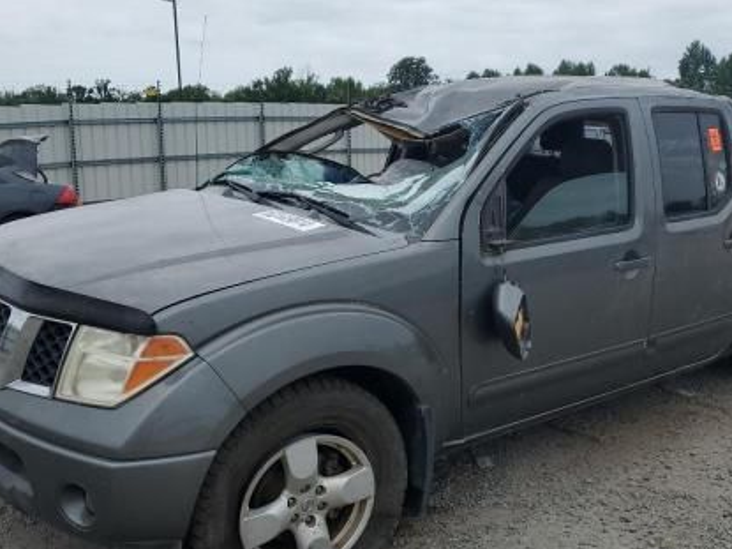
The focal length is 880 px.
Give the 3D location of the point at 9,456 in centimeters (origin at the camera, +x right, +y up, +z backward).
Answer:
(-110, -57, -279)

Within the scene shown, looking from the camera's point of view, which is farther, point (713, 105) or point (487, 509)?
point (713, 105)

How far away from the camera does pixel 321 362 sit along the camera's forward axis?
2812 millimetres

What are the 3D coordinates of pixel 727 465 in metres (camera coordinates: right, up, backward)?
(1.69, -0.89, -4.01)

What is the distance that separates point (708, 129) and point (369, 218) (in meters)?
2.01

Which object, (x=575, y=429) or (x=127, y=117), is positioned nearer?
(x=575, y=429)

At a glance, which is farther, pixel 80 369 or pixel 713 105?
pixel 713 105

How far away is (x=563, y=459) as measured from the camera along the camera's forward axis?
4083 mm

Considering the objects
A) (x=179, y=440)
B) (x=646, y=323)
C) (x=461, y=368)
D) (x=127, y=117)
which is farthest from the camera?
(x=127, y=117)

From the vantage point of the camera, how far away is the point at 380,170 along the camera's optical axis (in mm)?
3945

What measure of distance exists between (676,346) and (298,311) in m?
2.16

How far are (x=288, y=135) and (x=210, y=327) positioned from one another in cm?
199

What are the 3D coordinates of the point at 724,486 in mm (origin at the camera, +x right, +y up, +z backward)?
(1579, -932, -3771)

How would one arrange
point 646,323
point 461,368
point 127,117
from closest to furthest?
point 461,368 < point 646,323 < point 127,117

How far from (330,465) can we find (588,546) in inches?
41.7

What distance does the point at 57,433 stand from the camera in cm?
258

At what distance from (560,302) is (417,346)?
748 mm

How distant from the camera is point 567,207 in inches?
143

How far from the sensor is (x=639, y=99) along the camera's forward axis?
13.1 ft

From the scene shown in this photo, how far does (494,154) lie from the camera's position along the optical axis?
3.41m

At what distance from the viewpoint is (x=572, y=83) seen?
153 inches

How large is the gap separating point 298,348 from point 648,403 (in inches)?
111

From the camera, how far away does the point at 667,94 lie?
13.7ft
